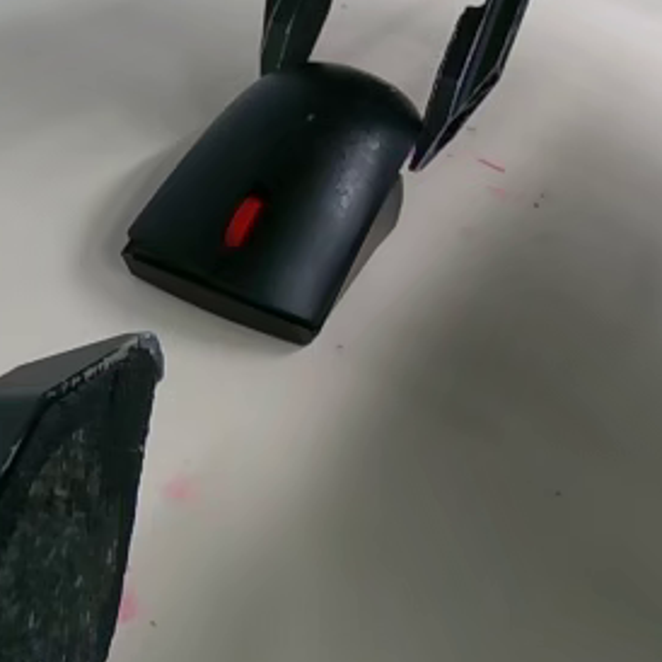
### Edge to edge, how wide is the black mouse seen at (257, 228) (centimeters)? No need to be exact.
roughly 6 cm

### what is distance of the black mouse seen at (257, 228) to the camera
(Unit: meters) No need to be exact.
Somewhere near 0.26 m.

